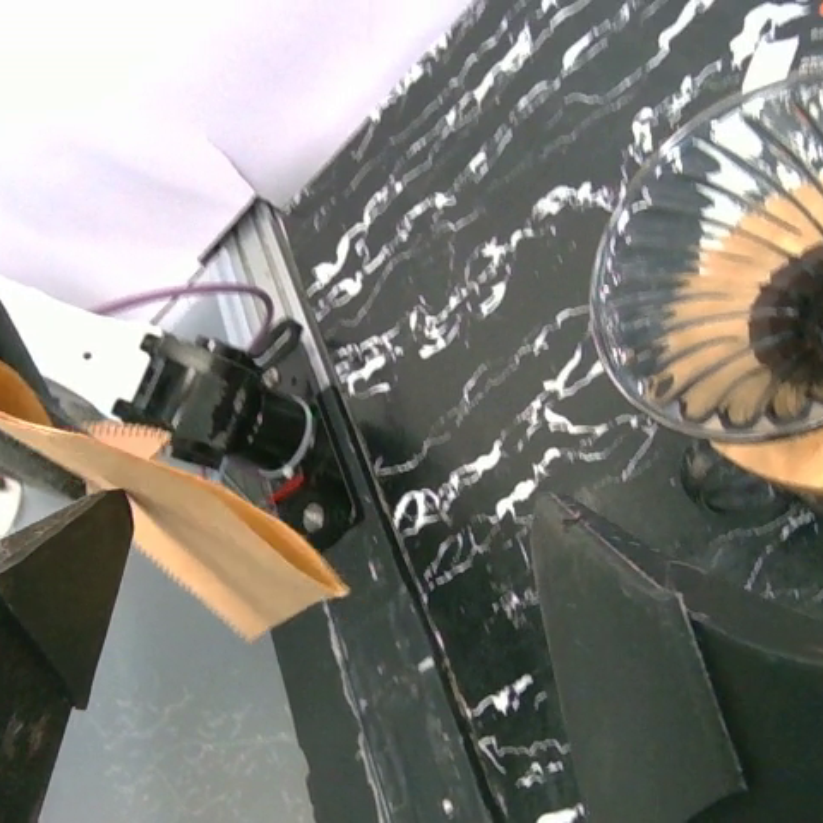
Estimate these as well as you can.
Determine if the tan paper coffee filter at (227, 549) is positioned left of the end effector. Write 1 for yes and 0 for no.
1
